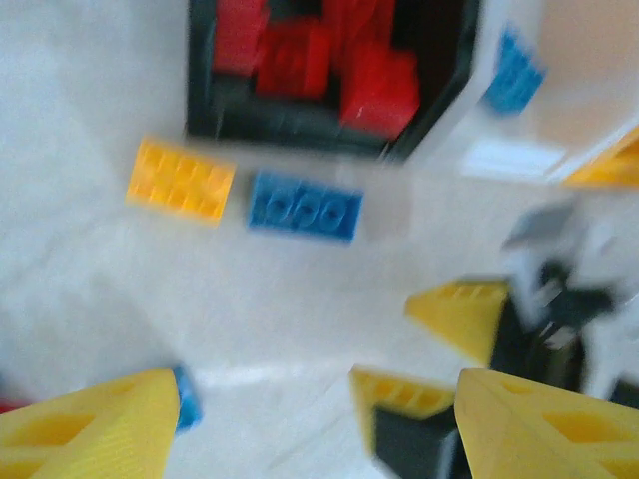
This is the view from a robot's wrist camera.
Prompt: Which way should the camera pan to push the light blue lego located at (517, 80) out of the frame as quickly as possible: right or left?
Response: left

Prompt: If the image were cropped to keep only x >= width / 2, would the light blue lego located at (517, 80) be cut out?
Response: no

